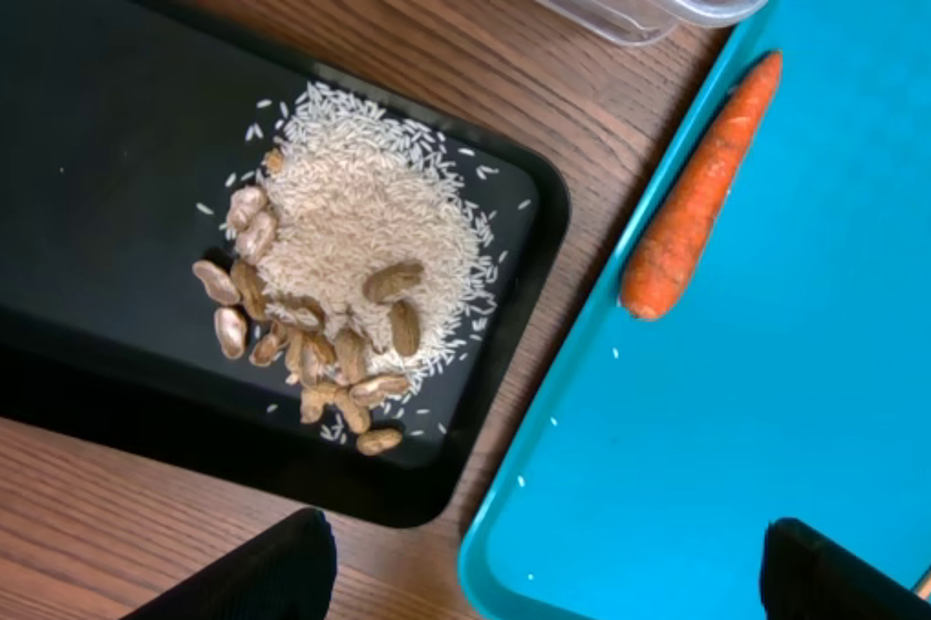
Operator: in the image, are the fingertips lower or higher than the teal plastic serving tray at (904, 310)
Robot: lower
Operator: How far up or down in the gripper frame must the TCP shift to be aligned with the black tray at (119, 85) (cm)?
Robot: 5.6 up
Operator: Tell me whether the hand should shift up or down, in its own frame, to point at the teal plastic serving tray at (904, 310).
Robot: down
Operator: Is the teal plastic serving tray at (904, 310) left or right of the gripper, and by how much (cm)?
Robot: 18.6 to the right
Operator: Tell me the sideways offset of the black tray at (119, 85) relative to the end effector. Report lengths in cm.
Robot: 17.9 to the left
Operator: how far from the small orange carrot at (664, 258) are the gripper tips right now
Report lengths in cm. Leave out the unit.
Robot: 19.2
